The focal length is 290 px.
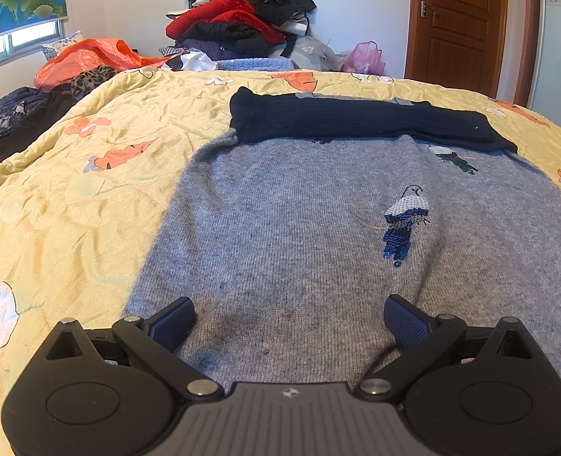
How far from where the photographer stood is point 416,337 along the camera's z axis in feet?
0.319

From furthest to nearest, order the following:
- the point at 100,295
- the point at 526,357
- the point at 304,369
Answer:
the point at 100,295
the point at 304,369
the point at 526,357

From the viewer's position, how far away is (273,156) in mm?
269

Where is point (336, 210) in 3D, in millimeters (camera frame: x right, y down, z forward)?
(40, -13, 211)

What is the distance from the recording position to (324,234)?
0.619ft

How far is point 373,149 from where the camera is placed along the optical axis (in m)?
0.293

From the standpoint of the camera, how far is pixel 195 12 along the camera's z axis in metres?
1.352

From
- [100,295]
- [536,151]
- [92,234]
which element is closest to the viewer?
[100,295]

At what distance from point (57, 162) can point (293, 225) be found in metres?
0.339

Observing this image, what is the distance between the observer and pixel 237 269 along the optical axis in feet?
0.541

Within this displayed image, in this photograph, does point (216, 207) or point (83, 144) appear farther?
point (83, 144)

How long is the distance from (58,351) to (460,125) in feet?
1.503

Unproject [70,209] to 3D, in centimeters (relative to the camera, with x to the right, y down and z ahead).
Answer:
(-19.4, -1.8, 22.2)

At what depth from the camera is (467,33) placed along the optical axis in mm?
1653

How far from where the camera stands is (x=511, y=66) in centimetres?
163.6

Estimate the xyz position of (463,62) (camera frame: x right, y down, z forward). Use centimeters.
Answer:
(151.1, -139.2, 182.1)

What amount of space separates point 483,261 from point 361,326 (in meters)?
0.102

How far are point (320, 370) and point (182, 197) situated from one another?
16.0 centimetres

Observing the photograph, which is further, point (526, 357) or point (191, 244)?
point (191, 244)

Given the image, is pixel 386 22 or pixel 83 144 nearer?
pixel 83 144

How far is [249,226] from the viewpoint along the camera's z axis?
0.196 meters

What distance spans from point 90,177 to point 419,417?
0.332 m

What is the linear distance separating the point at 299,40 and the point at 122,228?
1.910m
